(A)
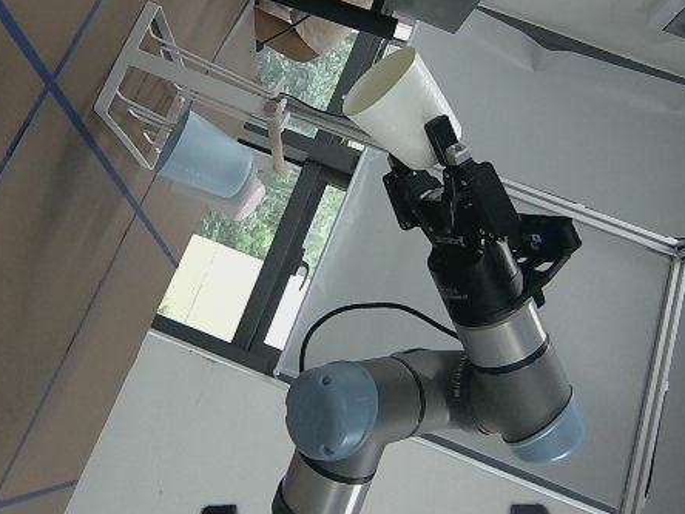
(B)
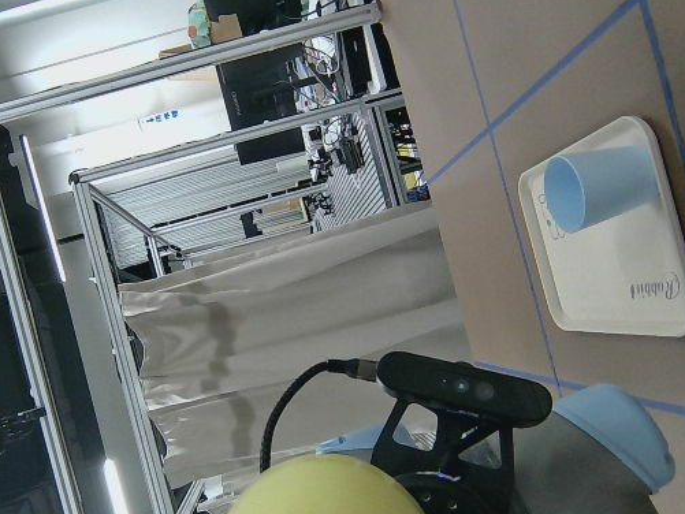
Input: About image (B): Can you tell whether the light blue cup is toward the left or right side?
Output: right
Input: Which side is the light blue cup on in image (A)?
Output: left
